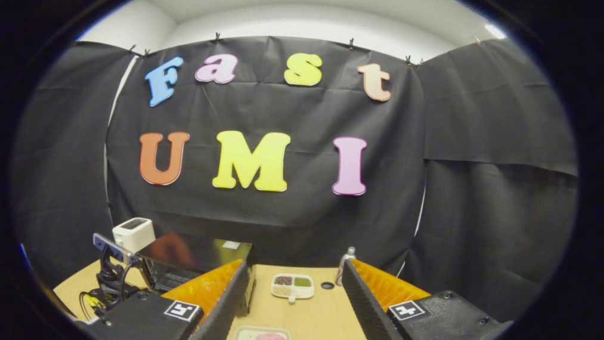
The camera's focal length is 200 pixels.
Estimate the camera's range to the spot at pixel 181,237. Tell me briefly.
Maybe 55cm.
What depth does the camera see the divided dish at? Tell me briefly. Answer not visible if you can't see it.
57cm, roughly.
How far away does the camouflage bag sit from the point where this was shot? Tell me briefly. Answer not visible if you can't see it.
not visible
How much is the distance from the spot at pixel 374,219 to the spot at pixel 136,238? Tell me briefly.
My estimate is 113cm.
